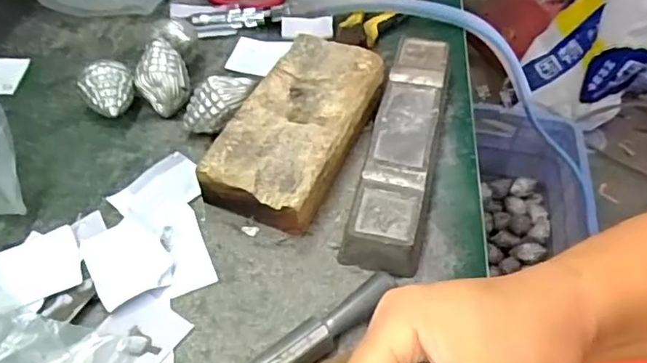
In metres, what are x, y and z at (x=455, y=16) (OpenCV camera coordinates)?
(0.137, -0.172, 0.602)

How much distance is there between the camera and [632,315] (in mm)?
229

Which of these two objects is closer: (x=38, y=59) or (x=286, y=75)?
(x=286, y=75)

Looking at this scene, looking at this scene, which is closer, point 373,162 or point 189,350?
point 189,350

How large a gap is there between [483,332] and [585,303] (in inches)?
1.73

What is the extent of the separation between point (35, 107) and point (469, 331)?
484 millimetres

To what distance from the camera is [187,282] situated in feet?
1.335

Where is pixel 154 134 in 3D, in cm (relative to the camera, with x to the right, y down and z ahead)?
(-14.9, -4.1, 51.2)

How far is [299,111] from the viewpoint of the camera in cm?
50.1

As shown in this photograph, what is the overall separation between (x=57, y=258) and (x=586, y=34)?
131.7 cm

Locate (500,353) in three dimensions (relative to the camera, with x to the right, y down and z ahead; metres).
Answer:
(0.063, 0.061, 0.204)

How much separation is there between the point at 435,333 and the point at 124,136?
382mm

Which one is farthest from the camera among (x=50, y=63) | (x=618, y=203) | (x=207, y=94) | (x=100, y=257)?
(x=618, y=203)

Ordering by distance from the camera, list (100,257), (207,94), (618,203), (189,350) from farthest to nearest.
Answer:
(618,203) → (207,94) → (100,257) → (189,350)

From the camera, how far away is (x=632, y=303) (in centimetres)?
22.7

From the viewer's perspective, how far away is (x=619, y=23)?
119.7 centimetres

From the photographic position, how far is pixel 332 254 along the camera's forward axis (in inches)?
16.62

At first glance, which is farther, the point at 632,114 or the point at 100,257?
the point at 632,114

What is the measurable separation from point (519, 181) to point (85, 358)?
3.671ft

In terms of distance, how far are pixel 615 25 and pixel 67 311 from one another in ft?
3.931

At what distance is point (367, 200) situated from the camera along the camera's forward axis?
0.420 m

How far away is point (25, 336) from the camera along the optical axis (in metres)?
0.366

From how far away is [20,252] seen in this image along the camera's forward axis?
423mm
